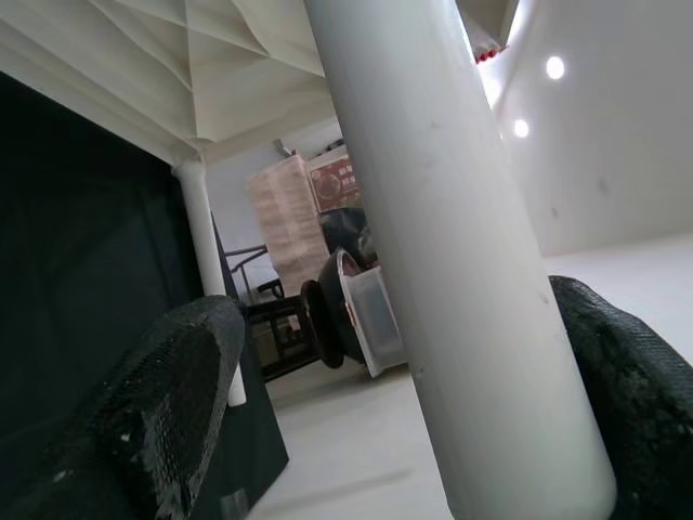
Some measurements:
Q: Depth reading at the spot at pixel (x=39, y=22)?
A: 35.4cm
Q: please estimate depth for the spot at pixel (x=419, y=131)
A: 6.8cm
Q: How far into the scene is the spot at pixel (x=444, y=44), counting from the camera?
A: 7.0cm
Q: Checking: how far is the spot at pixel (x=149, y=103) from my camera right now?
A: 48.3cm
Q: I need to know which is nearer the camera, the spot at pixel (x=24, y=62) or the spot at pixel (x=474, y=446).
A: the spot at pixel (x=474, y=446)
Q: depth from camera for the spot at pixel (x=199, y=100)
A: 50.0cm
